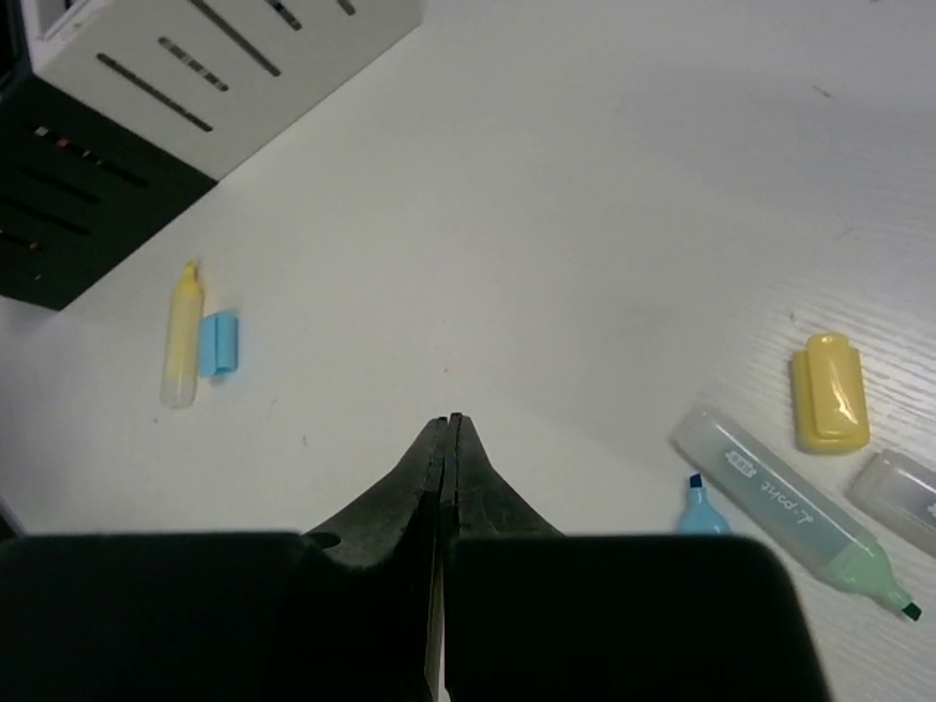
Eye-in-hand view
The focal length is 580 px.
- The length of the yellow block is what? Tell me briefly.
- Maybe 4.7 cm.
